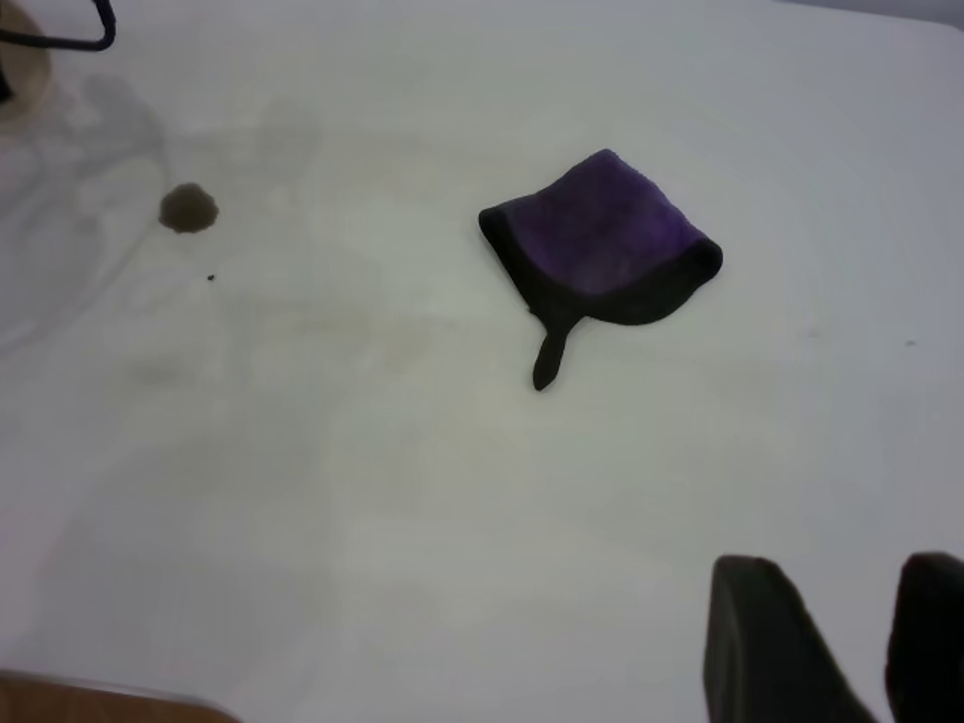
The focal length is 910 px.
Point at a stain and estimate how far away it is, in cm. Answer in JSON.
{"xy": [189, 210], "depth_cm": 59.3}
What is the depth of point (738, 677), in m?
0.091
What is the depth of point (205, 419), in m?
0.517
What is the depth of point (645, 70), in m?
0.678
